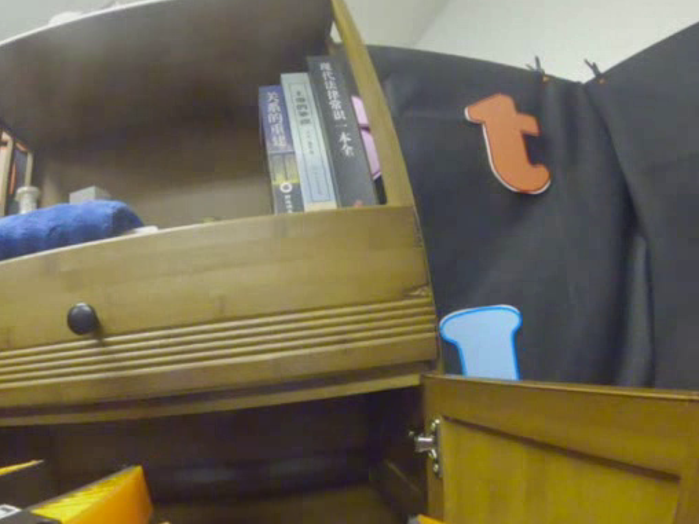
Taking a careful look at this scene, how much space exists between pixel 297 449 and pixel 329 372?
411mm

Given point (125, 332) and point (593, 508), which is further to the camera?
point (125, 332)

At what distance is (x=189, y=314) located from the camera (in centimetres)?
30.5

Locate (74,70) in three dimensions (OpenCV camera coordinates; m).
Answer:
(-0.379, -0.352, 0.509)

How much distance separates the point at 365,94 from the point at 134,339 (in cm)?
34.5

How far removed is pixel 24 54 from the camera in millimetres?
426

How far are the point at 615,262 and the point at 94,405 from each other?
1028 millimetres

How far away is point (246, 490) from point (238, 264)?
0.495 m

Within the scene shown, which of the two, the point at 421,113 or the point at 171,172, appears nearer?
the point at 171,172

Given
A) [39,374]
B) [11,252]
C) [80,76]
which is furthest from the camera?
[80,76]

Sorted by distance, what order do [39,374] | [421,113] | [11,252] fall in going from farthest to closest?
1. [421,113]
2. [11,252]
3. [39,374]

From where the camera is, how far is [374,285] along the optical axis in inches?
13.06

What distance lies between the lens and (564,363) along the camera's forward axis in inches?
31.82

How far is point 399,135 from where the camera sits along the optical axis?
86.7cm

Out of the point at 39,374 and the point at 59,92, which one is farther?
the point at 59,92

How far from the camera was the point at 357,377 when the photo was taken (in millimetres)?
326

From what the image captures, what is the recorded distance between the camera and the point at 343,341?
0.318m

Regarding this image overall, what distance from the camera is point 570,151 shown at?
969mm

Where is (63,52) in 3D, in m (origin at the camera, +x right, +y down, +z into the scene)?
(-0.370, -0.365, 0.461)

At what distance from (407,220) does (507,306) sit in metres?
0.542

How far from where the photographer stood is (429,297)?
1.105 feet

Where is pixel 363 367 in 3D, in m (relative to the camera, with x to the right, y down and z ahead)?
(0.012, 0.090, 0.325)

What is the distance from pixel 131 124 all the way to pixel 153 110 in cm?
5.8
